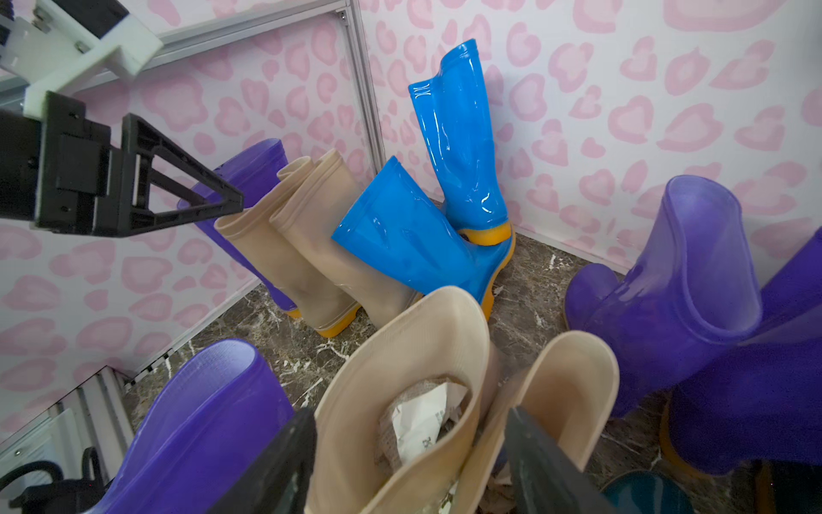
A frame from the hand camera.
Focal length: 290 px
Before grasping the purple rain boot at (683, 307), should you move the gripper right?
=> yes
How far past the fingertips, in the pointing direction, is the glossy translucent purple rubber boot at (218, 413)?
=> 6.8 cm
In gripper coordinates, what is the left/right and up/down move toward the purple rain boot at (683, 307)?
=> right by 19.0 cm and down by 3.0 cm
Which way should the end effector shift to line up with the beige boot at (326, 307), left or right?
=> left
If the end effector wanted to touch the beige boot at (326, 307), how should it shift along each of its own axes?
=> left by 13.7 cm, down by 19.4 cm and forward by 32.9 cm
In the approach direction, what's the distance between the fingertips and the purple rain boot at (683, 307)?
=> 10.3 cm
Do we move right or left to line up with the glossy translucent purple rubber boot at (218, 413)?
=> left
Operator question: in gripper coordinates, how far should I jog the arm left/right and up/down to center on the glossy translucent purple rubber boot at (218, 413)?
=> left by 13.1 cm and down by 8.8 cm
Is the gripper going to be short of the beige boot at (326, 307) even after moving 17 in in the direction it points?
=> no
